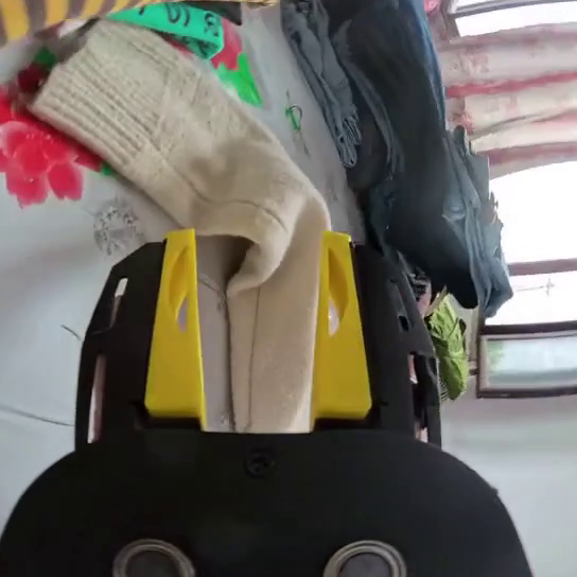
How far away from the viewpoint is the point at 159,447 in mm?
53

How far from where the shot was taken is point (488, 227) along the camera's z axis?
0.540 m

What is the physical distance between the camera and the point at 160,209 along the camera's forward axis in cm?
21.4

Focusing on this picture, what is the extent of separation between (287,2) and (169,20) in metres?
0.420

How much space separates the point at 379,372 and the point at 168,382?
5.4 cm

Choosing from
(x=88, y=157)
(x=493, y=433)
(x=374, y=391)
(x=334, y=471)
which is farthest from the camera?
(x=493, y=433)

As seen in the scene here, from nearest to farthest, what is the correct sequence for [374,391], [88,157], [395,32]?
1. [374,391]
2. [88,157]
3. [395,32]

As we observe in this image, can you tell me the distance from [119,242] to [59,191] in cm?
5.5

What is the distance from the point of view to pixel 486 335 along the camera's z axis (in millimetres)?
2364

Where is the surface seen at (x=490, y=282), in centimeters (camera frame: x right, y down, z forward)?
(46.0, 0.5, 59.8)

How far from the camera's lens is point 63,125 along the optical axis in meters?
0.134

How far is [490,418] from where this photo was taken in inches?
83.52

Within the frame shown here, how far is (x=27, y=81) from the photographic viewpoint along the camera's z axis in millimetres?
113

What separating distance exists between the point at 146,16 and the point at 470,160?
620mm

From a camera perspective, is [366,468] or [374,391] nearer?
[366,468]

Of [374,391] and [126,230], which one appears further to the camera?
[126,230]

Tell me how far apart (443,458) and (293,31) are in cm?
60.9

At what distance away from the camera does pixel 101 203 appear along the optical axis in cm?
17.4

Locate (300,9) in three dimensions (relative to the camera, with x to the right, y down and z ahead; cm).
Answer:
(3.5, -53.2, 41.0)

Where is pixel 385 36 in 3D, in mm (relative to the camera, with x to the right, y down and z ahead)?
(192, -450, 404)

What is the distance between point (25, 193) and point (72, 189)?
33 millimetres

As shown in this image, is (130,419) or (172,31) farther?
(172,31)

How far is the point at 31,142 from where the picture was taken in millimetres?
126
